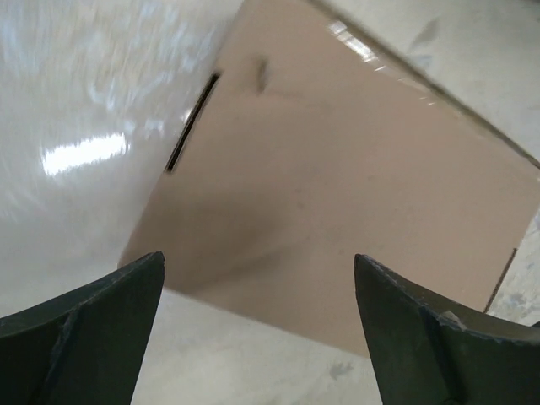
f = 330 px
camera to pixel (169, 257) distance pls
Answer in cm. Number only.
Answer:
18.0
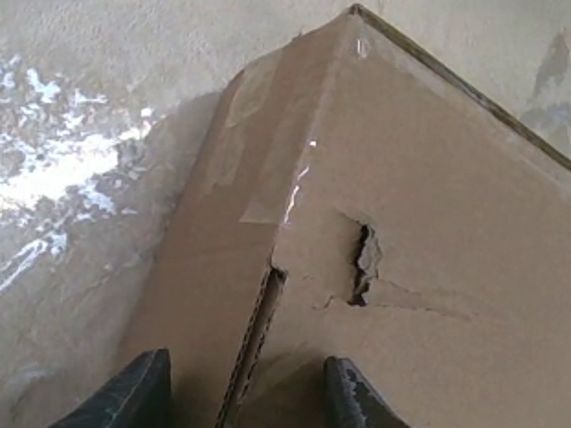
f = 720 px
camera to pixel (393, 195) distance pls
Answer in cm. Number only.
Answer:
16.0
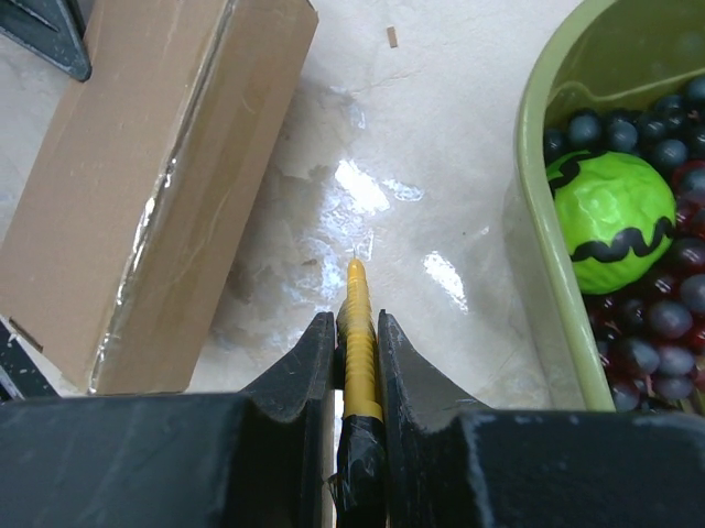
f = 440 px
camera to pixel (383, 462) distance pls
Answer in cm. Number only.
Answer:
8.8
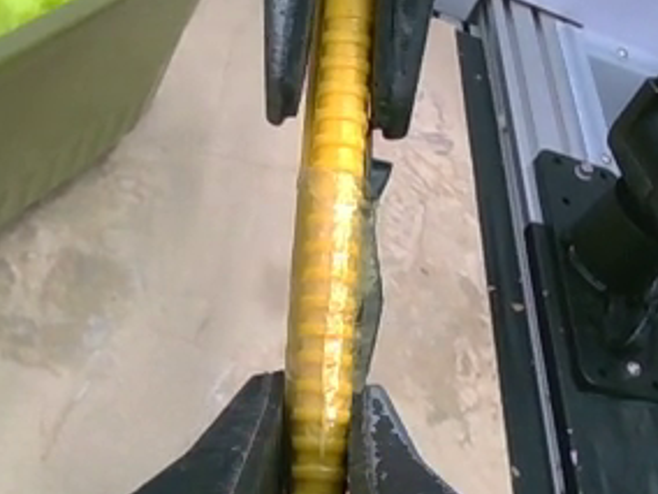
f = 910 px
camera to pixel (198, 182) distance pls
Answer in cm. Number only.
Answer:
52.3
